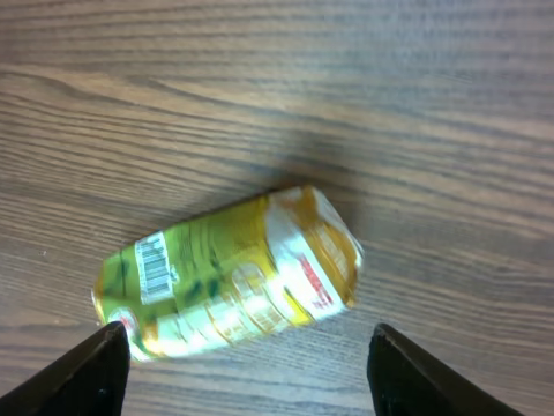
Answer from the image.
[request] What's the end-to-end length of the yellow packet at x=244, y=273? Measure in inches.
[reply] Roughly 5.1 in
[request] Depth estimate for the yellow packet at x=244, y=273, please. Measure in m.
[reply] Roughly 0.164 m
